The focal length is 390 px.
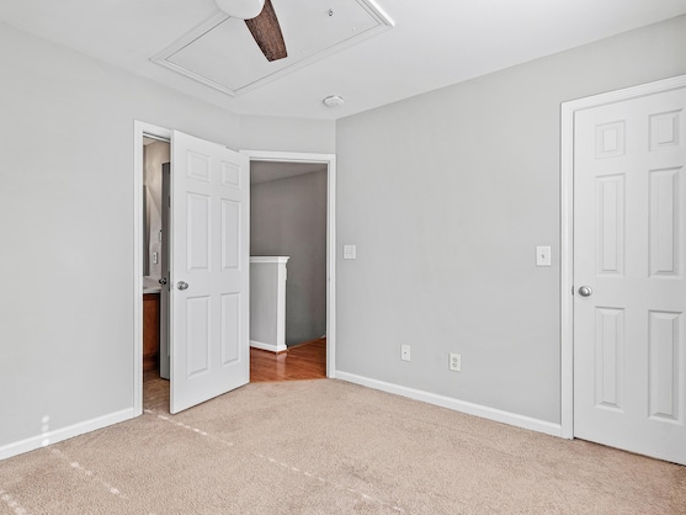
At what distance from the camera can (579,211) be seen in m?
2.46

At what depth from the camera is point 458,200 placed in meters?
2.95

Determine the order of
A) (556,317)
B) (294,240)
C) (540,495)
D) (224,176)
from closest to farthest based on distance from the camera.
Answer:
(540,495) < (556,317) < (224,176) < (294,240)

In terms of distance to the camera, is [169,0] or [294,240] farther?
[294,240]

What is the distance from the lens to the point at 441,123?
9.94 feet

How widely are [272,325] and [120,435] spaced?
237 centimetres

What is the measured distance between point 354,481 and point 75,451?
1614 millimetres

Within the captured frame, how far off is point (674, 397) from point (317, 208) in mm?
4565

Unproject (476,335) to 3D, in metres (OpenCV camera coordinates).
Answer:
(0.96, 0.57, 2.85)

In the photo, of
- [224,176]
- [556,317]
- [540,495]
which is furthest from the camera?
[224,176]

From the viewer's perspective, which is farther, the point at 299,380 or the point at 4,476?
the point at 299,380

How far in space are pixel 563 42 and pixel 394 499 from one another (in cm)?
273

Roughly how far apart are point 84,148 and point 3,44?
634 millimetres

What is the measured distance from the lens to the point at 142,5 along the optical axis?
202 cm

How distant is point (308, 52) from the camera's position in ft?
8.07

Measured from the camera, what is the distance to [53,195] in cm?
234

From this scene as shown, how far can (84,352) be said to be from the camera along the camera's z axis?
8.11 feet

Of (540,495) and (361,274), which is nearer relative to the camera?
(540,495)

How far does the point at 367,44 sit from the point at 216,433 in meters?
2.59

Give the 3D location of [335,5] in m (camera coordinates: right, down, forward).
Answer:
(-0.04, -1.29, 2.00)

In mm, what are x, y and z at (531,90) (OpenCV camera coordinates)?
(1246, -1106, 2631)

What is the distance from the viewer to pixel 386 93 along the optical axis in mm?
3099

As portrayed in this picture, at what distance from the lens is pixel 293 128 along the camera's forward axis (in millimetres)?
3589
